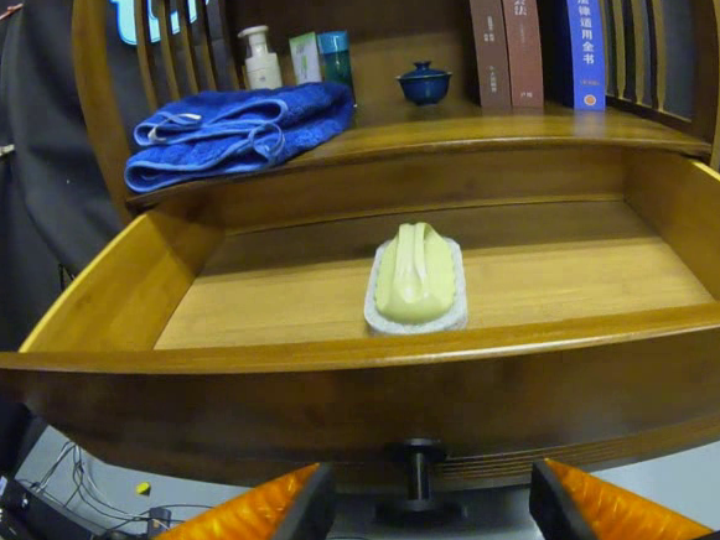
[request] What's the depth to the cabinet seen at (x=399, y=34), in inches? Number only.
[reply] 20.0
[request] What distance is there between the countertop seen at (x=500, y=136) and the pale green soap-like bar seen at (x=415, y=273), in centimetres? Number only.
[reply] 13.5
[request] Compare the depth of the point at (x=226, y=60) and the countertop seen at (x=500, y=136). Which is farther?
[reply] point at (x=226, y=60)
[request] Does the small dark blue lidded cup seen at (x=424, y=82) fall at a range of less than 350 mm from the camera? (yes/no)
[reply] no
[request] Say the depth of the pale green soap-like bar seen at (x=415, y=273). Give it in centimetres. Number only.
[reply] 27.7
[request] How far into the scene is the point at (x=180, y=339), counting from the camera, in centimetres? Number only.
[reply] 33.4
